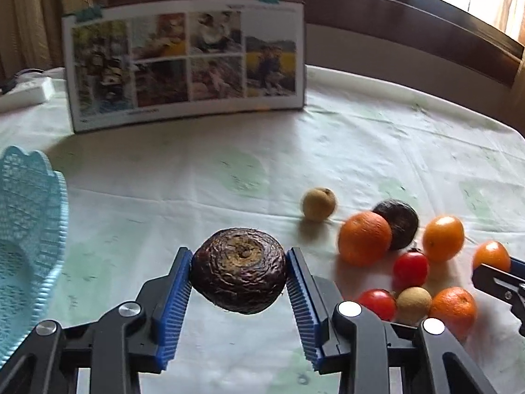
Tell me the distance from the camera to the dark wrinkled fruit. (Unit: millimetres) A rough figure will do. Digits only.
104
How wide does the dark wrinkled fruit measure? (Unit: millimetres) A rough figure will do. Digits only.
38
